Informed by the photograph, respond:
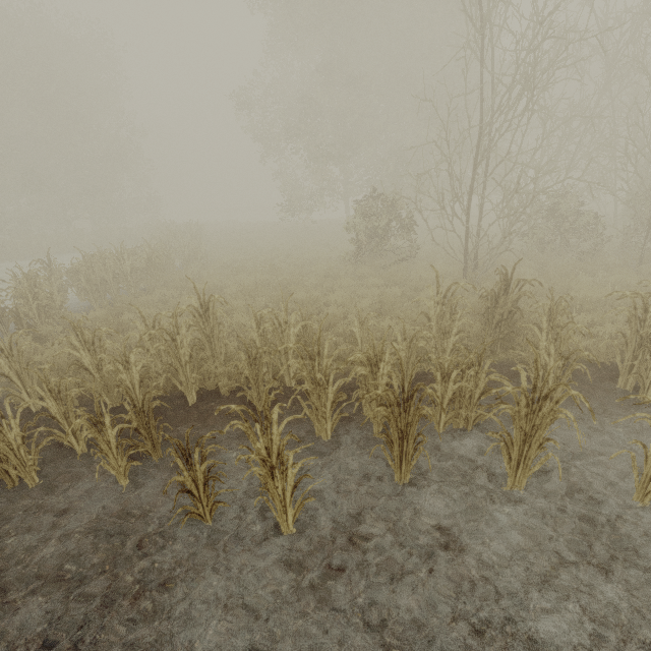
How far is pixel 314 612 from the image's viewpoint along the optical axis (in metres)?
2.92

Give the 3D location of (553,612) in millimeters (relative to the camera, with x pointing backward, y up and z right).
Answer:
(-2828, -2497, 1984)

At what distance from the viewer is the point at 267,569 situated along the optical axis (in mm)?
3279

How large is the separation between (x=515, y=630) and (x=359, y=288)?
8906mm

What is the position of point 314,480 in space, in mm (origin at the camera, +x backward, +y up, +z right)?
(-4215, -2009, -138)

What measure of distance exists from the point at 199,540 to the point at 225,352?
3.63 m

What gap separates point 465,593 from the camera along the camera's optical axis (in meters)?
3.00

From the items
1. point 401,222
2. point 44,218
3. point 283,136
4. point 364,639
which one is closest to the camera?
point 364,639

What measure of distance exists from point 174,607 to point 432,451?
3.39 m

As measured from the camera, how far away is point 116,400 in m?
5.88

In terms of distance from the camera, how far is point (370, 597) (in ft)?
9.87

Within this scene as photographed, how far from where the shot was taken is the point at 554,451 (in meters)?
4.42

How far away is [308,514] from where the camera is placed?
3797 mm

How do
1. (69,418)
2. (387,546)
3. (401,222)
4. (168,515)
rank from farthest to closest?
1. (401,222)
2. (69,418)
3. (168,515)
4. (387,546)

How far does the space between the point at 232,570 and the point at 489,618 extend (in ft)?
7.91

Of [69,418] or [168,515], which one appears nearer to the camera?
[168,515]

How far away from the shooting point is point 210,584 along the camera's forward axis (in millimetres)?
3186

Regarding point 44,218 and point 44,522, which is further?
point 44,218

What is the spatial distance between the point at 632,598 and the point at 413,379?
145 inches

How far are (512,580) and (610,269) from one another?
1137cm

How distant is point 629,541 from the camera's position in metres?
3.32
